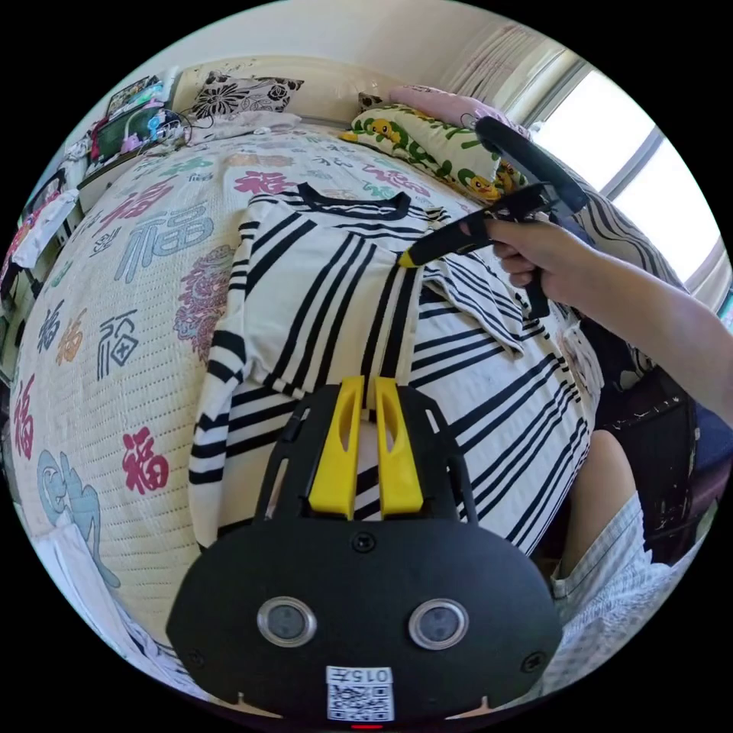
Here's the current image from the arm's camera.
Query: Give the range difference of pixel (447, 335) relative to pixel (181, 424).
A) 0.060 metres B) 0.031 metres C) 0.115 metres D) 0.016 metres
Result: C
Query: Which is further off, pixel (535, 414) or pixel (416, 221)?
A) pixel (416, 221) B) pixel (535, 414)
Result: A
Query: how far away is pixel (246, 233) from the camera in this shot
A) 0.359 metres B) 0.176 metres C) 0.086 metres
Result: B
Query: Could you estimate how far pixel (383, 229) is from the camera?
A) 0.059 metres B) 0.279 metres C) 0.027 metres D) 0.129 metres
Result: B
Query: Pixel (475, 314) — depth?
A) 0.253 metres B) 0.138 metres
Result: A
Query: From pixel (447, 335), how far is pixel (535, 414)?
A) 0.115 metres B) 0.172 metres
Result: B
Query: Between pixel (246, 233) and pixel (416, 221), how far is it?
A) 0.597 metres B) 0.148 metres C) 0.297 metres
Result: C
